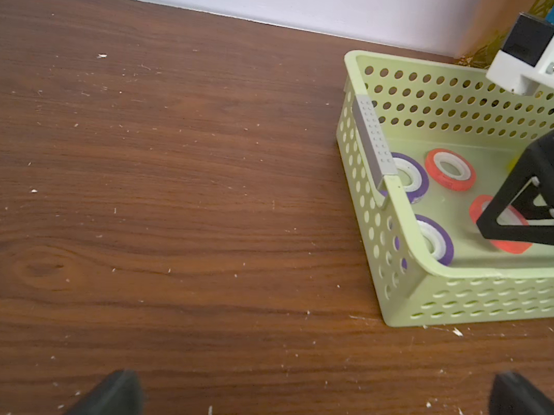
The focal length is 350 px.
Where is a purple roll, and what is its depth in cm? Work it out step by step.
Location: (407, 164)
Opposite edges: (406, 155), (421, 198)
Size in the image = sqrt((421 - 406)**2 + (198 - 155)**2) = 46 px
True size ~ 4.7 cm
Distance = focal length * true size / size in the image = 350 * 4.7 / 46 = 35.8 cm
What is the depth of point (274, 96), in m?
0.39
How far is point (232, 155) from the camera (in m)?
0.31
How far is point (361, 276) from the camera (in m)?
0.26
